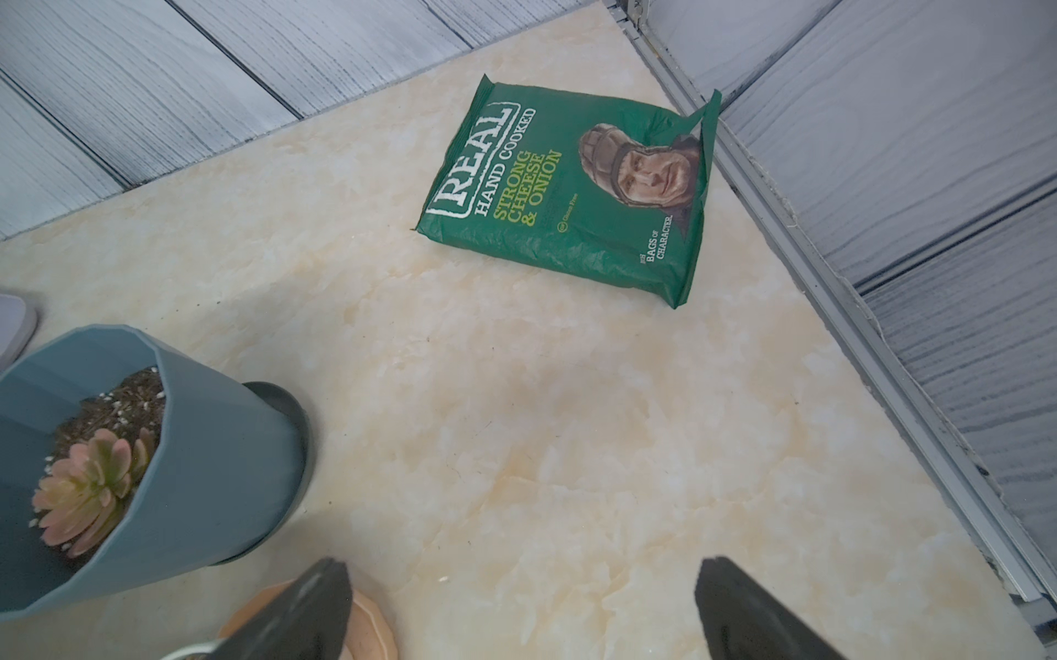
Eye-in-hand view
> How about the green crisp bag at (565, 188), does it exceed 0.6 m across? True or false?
false
